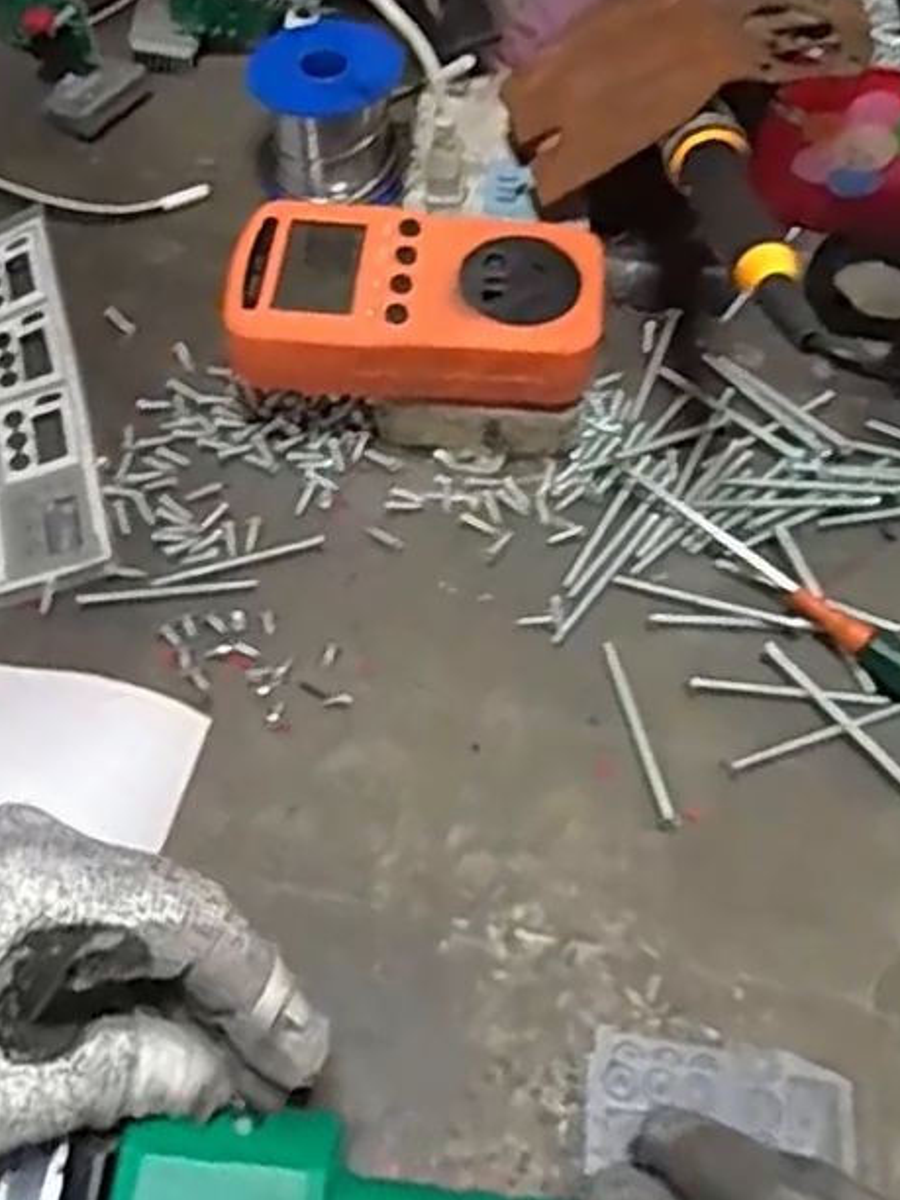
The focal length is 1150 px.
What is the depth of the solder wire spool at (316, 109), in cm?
50.6
